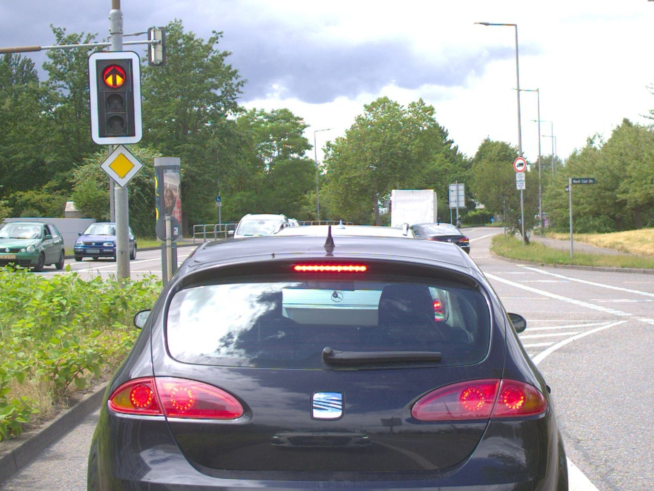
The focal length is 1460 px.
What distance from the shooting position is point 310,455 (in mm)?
4773

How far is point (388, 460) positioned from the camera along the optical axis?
4730 millimetres

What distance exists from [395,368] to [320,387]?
352 millimetres

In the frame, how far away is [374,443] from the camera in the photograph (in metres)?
4.80

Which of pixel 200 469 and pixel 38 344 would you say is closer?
pixel 200 469

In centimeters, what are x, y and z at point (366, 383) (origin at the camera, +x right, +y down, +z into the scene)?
(13, 46, 486)

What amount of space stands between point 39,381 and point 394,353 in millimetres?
5857

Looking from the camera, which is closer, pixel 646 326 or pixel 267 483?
pixel 267 483

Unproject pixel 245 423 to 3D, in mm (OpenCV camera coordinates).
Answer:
(-270, 586, 4836)

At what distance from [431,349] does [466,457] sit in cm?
69

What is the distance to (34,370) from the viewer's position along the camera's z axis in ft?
36.5

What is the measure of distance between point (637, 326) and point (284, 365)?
1634 centimetres

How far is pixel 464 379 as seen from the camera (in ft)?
15.8

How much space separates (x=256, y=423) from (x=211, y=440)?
190 mm

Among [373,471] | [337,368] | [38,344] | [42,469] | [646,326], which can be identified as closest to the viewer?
[373,471]

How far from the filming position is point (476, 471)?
4.77 metres

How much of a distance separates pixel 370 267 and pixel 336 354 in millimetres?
394

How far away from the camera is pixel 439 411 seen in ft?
16.1

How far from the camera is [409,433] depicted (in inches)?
188

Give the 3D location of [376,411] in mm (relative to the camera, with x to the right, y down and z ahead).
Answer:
(162, 540, 4790)

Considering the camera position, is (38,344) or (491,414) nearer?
(491,414)

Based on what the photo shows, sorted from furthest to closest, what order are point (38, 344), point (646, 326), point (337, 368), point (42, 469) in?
point (646, 326) → point (38, 344) → point (42, 469) → point (337, 368)

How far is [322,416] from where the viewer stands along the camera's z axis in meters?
4.79
